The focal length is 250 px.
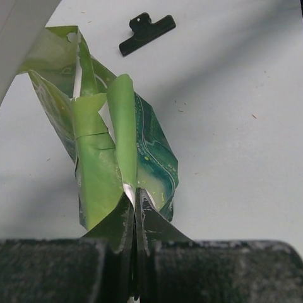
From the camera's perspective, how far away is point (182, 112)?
0.389 m

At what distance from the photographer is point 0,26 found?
130 millimetres

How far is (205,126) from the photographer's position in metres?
0.376

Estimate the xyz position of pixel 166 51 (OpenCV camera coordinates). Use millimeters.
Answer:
(24, -163, 408)

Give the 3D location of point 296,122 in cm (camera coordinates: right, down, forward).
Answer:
(19.7, -3.9, 34.5)

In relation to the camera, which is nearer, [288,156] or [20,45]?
[20,45]

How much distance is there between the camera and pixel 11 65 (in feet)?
0.498

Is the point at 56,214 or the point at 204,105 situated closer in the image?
the point at 204,105

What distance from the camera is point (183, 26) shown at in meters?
0.405

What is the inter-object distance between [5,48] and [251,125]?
31.7cm

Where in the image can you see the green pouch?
(102, 145)

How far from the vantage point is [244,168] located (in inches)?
13.98

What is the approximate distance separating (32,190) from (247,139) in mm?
376

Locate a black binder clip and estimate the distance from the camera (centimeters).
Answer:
(147, 32), 41.0 centimeters

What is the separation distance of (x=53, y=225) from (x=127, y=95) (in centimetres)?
35.5

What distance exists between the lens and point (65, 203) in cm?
42.1

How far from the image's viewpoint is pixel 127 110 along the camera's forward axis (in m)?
0.143

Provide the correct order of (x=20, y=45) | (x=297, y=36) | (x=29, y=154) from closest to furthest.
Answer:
1. (x=20, y=45)
2. (x=297, y=36)
3. (x=29, y=154)

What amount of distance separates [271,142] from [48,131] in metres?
0.373
